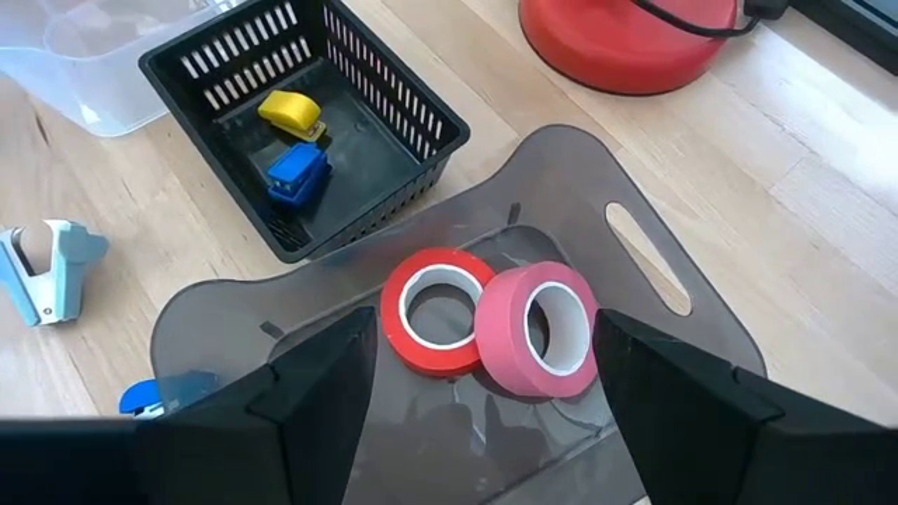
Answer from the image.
Given the yellow stapler, is the red tape roll left or right of it in the image?
Right.

Determine whether the black basket located at x=400, y=104 lies to the right or left of the gripper in image coordinates.
Left.

